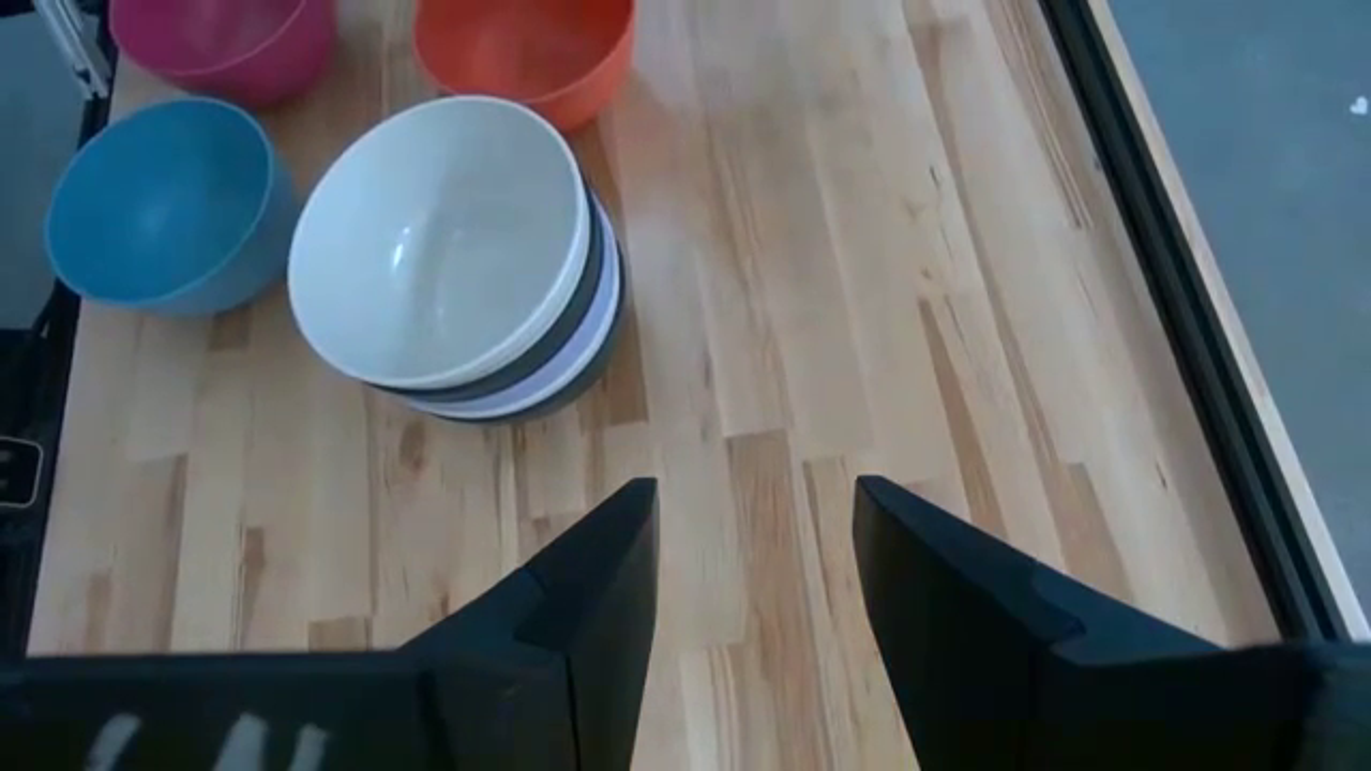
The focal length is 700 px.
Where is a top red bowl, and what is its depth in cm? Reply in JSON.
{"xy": [536, 52], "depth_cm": 52.0}
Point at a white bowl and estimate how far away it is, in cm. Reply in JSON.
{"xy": [444, 221], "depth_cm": 39.5}
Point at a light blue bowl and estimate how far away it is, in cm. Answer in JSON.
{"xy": [174, 210], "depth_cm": 49.3}
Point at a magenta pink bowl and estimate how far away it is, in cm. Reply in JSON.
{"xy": [230, 35], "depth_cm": 53.3}
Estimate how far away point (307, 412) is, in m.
0.462
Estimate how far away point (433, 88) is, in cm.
53.5
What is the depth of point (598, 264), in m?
0.341
